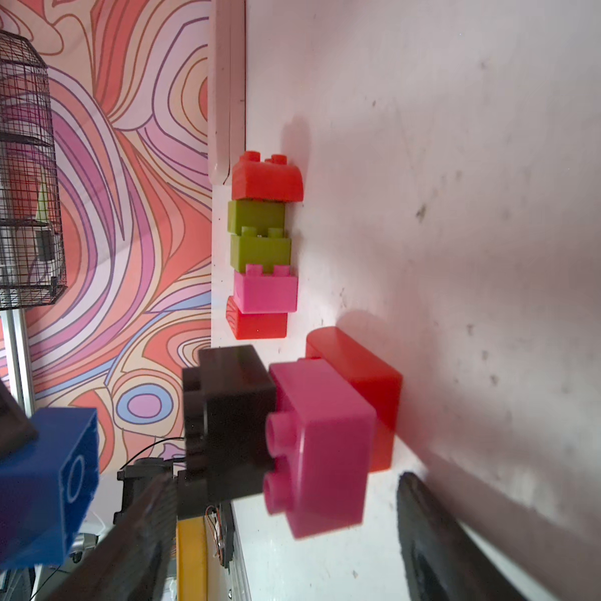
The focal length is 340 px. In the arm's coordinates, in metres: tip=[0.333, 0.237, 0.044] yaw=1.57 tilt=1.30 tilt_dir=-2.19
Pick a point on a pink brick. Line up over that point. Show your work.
Pink brick: at (318, 442)
Going straight down, the gripper lands at: (291, 491)
Error right in the image ~ 0.015 m
Error up in the image ~ 0.016 m
Image right, in the arm's axes = (cos(yaw), sin(yaw)) = (cos(1.57), sin(1.57)) = (0.001, 1.000)
Image up, in the arm's axes = (-sin(yaw), cos(yaw)) = (-1.000, 0.001)
Move = error right * image right + error up * image up = 0.015 * (0.001, 1.000) + 0.016 * (-1.000, 0.001) = (-0.016, 0.015) m
New position = tip + move = (0.333, 0.237) + (-0.016, 0.015) = (0.317, 0.252) m
Distance to move = sqrt((-0.016)**2 + 0.015**2) = 0.022 m
Already lined up (within 0.02 m)? 0.022 >= 0.02, so no
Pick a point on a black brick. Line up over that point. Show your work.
Black brick: at (235, 411)
Going straight down, the gripper lands at: (291, 491)
Error right in the image ~ -0.004 m
Error up in the image ~ 0.021 m
Image right, in the arm's axes = (cos(yaw), sin(yaw)) = (cos(1.57), sin(1.57)) = (0.001, 1.000)
Image up, in the arm's axes = (-sin(yaw), cos(yaw)) = (-1.000, 0.001)
Move = error right * image right + error up * image up = -0.004 * (0.001, 1.000) + 0.021 * (-1.000, 0.001) = (-0.021, -0.004) m
New position = tip + move = (0.333, 0.237) + (-0.021, -0.004) = (0.312, 0.233) m
Distance to move = sqrt((-0.021)**2 + (-0.004)**2) = 0.021 m
Already lined up (within 0.02 m)? 0.021 >= 0.02, so no
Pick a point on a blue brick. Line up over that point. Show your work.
Blue brick: at (42, 489)
Going straight down, the gripper lands at: (291, 491)
Error right in the image ~ -0.023 m
Error up in the image ~ 0.000 m
Image right, in the arm's axes = (cos(yaw), sin(yaw)) = (cos(1.57), sin(1.57)) = (0.001, 1.000)
Image up, in the arm's axes = (-sin(yaw), cos(yaw)) = (-1.000, 0.001)
Move = error right * image right + error up * image up = -0.023 * (0.001, 1.000) + 0.000 * (-1.000, 0.001) = (0.000, -0.023) m
New position = tip + move = (0.333, 0.237) + (0.000, -0.023) = (0.333, 0.214) m
Distance to move = sqrt(0.000**2 + (-0.023)**2) = 0.023 m
Already lined up (within 0.02 m)? 0.023 >= 0.02, so no
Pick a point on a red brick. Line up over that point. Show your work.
Red brick: at (370, 384)
Going straight down, the gripper lands at: (291, 491)
Error right in the image ~ 0.002 m
Error up in the image ~ 0.027 m
Image right, in the arm's axes = (cos(yaw), sin(yaw)) = (cos(1.57), sin(1.57)) = (0.001, 1.000)
Image up, in the arm's axes = (-sin(yaw), cos(yaw)) = (-1.000, 0.001)
Move = error right * image right + error up * image up = 0.002 * (0.001, 1.000) + 0.027 * (-1.000, 0.001) = (-0.027, 0.002) m
New position = tip + move = (0.333, 0.237) + (-0.027, 0.002) = (0.306, 0.239) m
Distance to move = sqrt((-0.027)**2 + 0.002**2) = 0.027 m
Already lined up (within 0.02 m)? 0.027 >= 0.02, so no
